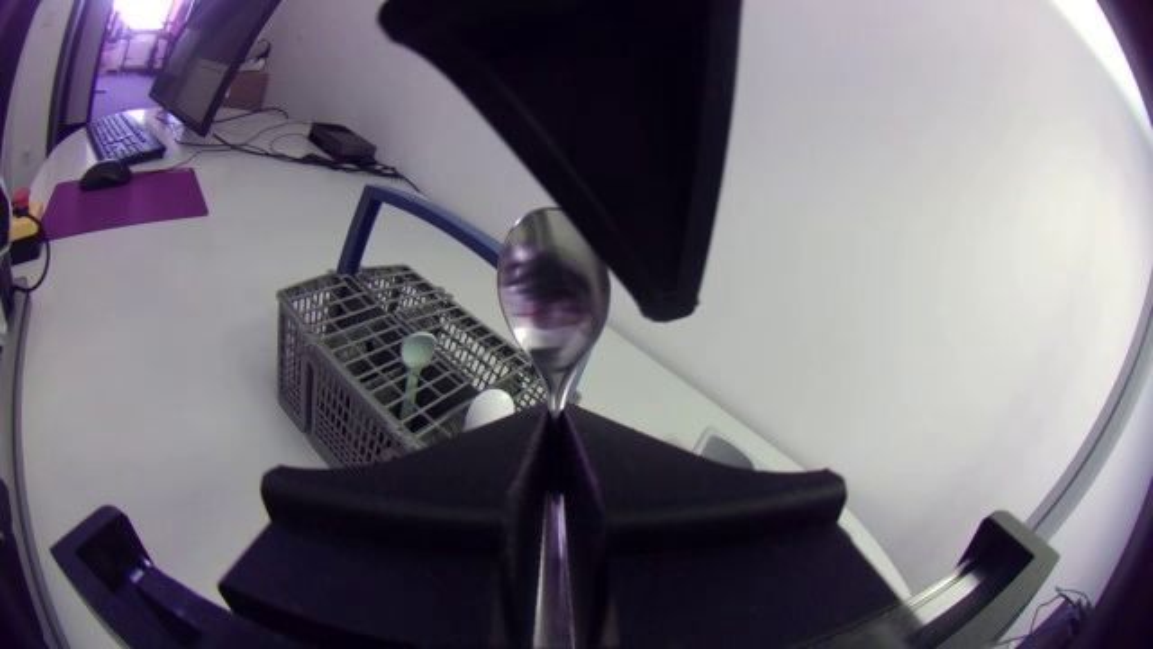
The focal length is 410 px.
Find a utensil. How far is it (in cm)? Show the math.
Pixel: (494, 406)
Opposite edges: (468, 414), (511, 396)
Apparent size = √((511 − 468)² + (414 − 396)²) = 47 px
Real size ≈ 2.8 cm
Distance = focal length × real size ÷ apparent size = 410 × 2.8 ÷ 47 = 24.4 cm
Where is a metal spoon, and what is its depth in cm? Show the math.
Pixel: (550, 267)
Opposite edges: (512, 329), (607, 285)
Apparent size = √((607 − 512)² + (329 − 285)²) = 105 px
Real size ≈ 2.6 cm
Distance = focal length × real size ÷ apparent size = 410 × 2.6 ÷ 105 = 10.2 cm
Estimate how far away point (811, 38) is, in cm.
49.6
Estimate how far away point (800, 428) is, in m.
0.625
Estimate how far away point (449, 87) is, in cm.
89.0
